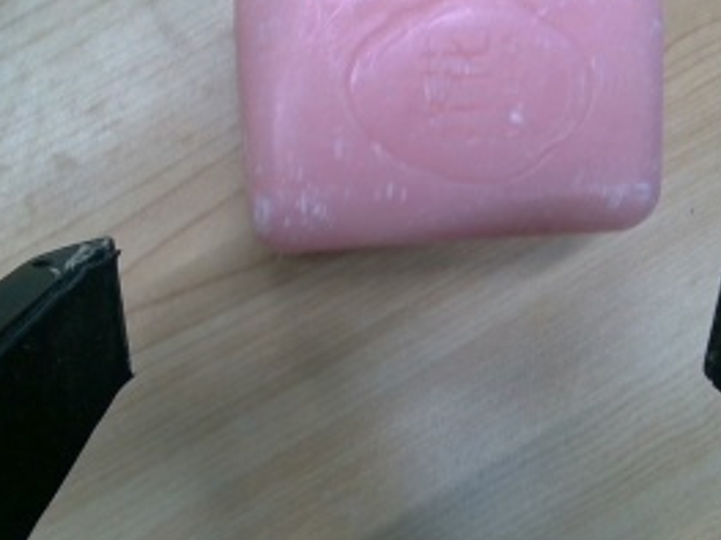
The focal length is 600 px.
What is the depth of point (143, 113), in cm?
12.2
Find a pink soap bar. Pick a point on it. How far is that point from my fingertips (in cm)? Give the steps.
Where the fingertips would meet: pixel (407, 260), depth ≈ 11.2 cm
Pink soap bar: pixel (448, 64), depth ≈ 9.7 cm
Forward = object depth - fingertip depth = 9.7 - 11.2 = -1.5 cm
Right of the fingertips ≈ 0.5 cm
Down from the fingertips ≈ -3.2 cm
Distance = √(forward² + right² + down²) = √((-1.5)² + 0.5² + (-3.2)²) = 3.6 cm
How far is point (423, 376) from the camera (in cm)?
13.4
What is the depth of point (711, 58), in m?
0.135
